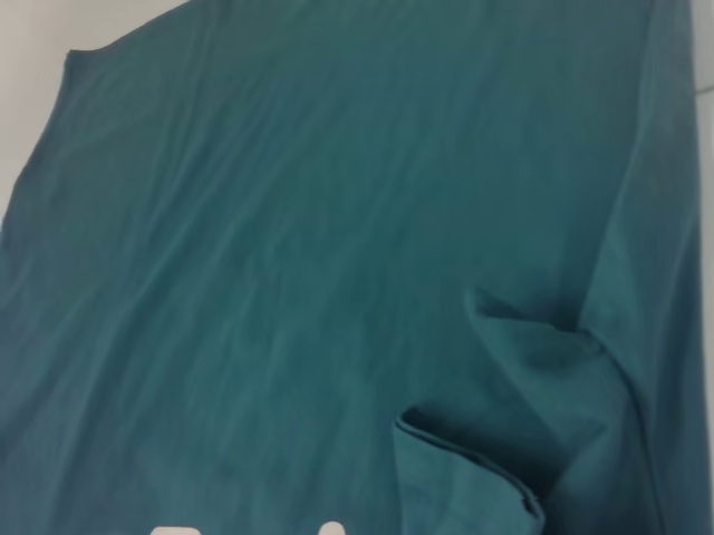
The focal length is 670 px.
1. Find which of the shirt at [279, 279] and the spot at pixel [646, 99] lies farther from the camera. Answer in a sentence.
When the shirt at [279, 279] and the spot at pixel [646, 99] are compared by camera distance, the farther is the shirt at [279, 279].
2. How far from the camera would you say the spot at pixel [60, 177] is? Answer in a sentence.
The depth of the spot at pixel [60, 177] is 21.7 inches.
3. Work out how far the spot at pixel [646, 99] is from the shirt at [279, 279]. Answer in a sentence.
The Euclidean distance from the spot at pixel [646, 99] to the shirt at [279, 279] measures 7.6 inches.
